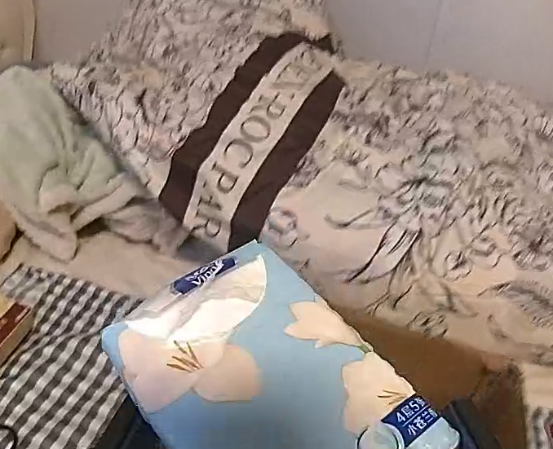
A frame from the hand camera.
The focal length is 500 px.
- which of the patterned duvet seen at (480, 173) and the blue tissue pack seen at (268, 394) does the camera see from farther away
Answer in JSON.
- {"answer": "patterned duvet"}
- What distance separates the point at (126, 138) from the camera in mm? Answer in JSON.
- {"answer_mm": 611}
- Give me the depth of the point at (460, 173). (in mm) Answer in JSON.
- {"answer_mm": 612}
- How far from the point at (142, 360) is the blue tissue pack seen at (268, 394) in mm? Answer in JSON.
- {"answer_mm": 29}
- How far from the camera would you say the point at (75, 120) is in mm? Answer in JSON.
- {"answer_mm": 688}
- What's the depth to the point at (50, 324) in mm? Answer in JSON.
- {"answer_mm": 529}
- please estimate depth for the point at (447, 105)
(in mm) Answer in JSON.
- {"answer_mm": 749}
